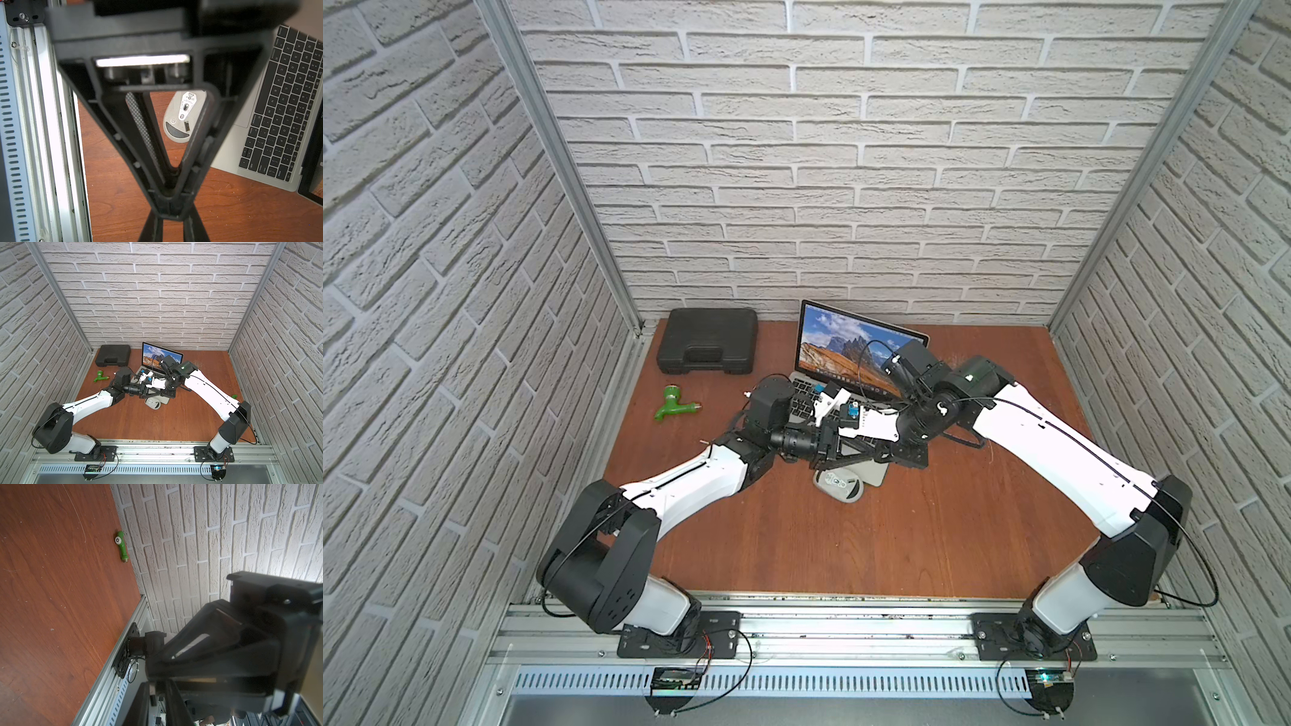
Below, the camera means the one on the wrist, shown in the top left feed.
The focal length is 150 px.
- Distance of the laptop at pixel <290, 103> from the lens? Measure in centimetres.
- around 26.8 centimetres
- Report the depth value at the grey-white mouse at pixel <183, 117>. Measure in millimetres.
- around 286 millimetres
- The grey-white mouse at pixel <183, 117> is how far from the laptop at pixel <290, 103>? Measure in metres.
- around 0.199 metres
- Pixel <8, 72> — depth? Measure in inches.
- around 12.2 inches
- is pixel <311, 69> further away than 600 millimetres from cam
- no
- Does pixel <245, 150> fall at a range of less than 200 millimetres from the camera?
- no
